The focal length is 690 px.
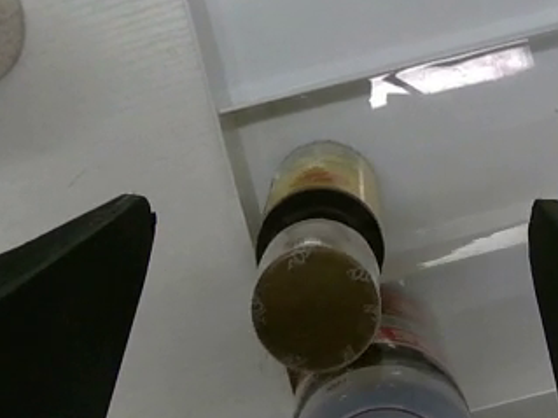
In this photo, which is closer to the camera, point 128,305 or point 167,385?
point 128,305

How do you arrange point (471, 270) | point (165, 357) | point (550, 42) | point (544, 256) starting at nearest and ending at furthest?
point (544, 256) → point (550, 42) → point (471, 270) → point (165, 357)

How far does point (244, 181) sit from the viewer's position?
0.301m

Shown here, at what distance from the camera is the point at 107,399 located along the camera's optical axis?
13.6cm

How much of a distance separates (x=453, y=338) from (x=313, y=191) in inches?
5.80

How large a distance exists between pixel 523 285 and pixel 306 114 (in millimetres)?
123

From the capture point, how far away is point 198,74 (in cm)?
29.5

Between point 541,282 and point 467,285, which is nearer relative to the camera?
point 541,282

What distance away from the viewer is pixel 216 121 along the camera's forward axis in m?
0.298

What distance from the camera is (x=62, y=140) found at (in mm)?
305

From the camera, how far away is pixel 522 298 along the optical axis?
30.1 cm

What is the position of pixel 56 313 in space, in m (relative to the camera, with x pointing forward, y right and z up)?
(0.113, -0.034, -0.016)

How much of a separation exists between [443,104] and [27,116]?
0.178 meters

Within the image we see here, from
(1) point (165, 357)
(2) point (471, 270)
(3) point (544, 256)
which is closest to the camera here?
(3) point (544, 256)

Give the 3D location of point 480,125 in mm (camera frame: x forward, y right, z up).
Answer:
(288, 87, 36)

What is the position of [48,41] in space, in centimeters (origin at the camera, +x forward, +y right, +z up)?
(29.6, -9.7, 7.1)

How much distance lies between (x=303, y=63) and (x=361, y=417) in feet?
0.479

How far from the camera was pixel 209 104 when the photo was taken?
0.976 ft

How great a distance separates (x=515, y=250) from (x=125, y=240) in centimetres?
20.6

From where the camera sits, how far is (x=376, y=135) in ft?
0.958

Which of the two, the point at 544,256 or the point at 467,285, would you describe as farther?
the point at 467,285

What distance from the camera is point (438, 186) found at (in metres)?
0.294

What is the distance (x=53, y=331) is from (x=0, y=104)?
0.218 m
